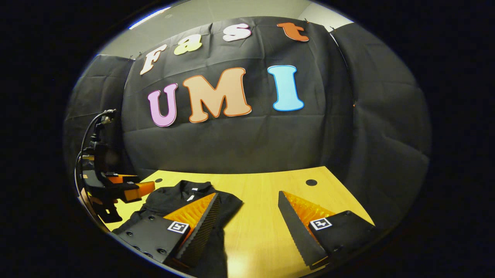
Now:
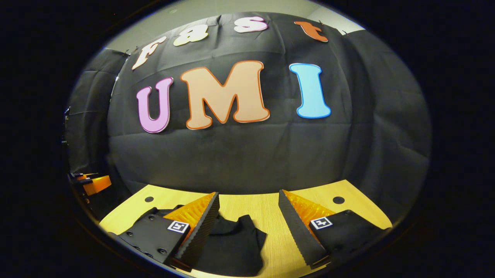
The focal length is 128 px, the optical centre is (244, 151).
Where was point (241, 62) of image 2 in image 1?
[228, 70]
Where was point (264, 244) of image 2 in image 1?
[238, 208]
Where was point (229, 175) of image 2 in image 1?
[222, 158]
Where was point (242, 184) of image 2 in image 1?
[232, 166]
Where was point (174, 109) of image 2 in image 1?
[179, 108]
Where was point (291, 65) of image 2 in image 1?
[269, 68]
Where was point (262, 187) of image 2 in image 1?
[248, 168]
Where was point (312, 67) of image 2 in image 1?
[288, 67]
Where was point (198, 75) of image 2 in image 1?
[196, 82]
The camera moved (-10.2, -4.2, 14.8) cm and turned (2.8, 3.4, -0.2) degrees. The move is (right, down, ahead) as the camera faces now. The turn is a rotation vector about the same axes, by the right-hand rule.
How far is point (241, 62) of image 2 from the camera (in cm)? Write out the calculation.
Match in image 1: (228, 70)
Lens distortion: too large to triangulate
Estimated depth: about 40.9 cm
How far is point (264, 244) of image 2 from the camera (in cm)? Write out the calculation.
Match in image 1: (238, 208)
Lens distortion: too large to triangulate
Estimated depth: about 25.5 cm
